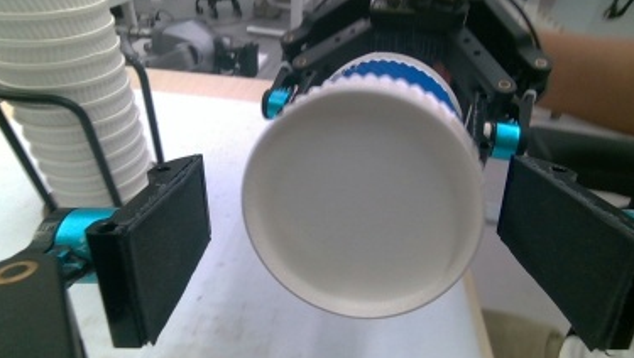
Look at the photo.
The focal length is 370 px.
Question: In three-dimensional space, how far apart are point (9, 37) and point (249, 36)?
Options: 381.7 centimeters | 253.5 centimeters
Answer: 253.5 centimeters

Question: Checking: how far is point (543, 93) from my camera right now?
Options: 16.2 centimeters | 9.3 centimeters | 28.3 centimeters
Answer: 16.2 centimeters

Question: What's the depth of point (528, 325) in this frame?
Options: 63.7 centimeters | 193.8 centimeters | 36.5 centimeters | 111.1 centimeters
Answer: 36.5 centimeters

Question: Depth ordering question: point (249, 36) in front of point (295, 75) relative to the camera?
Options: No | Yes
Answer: No

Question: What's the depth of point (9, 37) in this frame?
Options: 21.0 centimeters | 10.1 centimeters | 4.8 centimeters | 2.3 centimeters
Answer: 21.0 centimeters

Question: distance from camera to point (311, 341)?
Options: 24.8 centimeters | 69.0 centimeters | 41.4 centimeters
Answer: 24.8 centimeters

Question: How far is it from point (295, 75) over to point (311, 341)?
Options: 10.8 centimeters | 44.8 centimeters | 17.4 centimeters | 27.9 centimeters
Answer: 17.4 centimeters

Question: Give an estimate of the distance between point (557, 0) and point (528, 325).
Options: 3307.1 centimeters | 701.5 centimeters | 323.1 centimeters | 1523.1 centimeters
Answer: 323.1 centimeters

